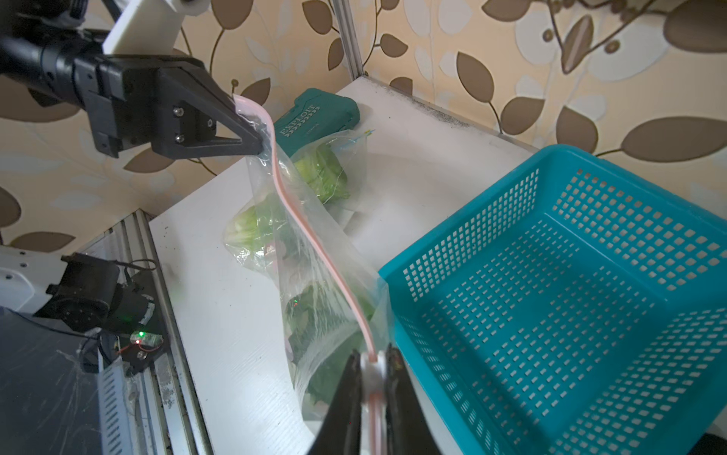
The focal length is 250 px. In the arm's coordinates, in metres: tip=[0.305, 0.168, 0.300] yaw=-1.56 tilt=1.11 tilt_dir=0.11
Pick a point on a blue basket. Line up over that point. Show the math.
Blue basket: pixel (559, 297)
Where the gripper would land: (412, 407)
Gap right in the image ≈ 0.214 m
Gap up in the image ≈ 0.119 m
Image right, in the arm's axes = (cos(yaw), sin(yaw)) = (cos(-1.56), sin(-1.56)) = (0.011, -1.000)
Image up, in the arm's axes = (-sin(yaw), cos(yaw)) = (1.000, 0.011)
Move = gap right × image right + gap up × image up = 0.214 × (0.011, -1.000) + 0.119 × (1.000, 0.011) = (0.121, -0.213) m
Target = tip + move = (0.305, 0.168) + (0.121, -0.213) = (0.426, -0.045) m
Distance to move = √(0.121² + (-0.213)²) = 0.245 m
Lined up before moving (within 0.02 m)? 0.245 ≥ 0.02, so no
